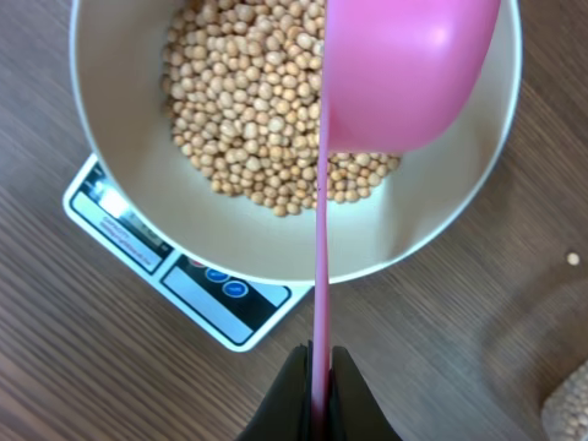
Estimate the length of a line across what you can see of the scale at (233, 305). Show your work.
Actual size ≈ 15.4 cm
Opposite edges: (65, 193), (276, 322)
Apparent size = √((276 - 65)² + (322 - 193)²) = 247 px
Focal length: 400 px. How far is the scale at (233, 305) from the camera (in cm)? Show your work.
Distance = focal length · actual size / apparent size = 400 · 15.4 / 247 = 24.9 cm
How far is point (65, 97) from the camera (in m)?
0.247
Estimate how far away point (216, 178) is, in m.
0.205
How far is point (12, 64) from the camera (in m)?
0.244
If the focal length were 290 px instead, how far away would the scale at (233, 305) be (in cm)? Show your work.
Distance = focal length · actual size / apparent size = 290 · 15.4 / 247 = 18.1 cm
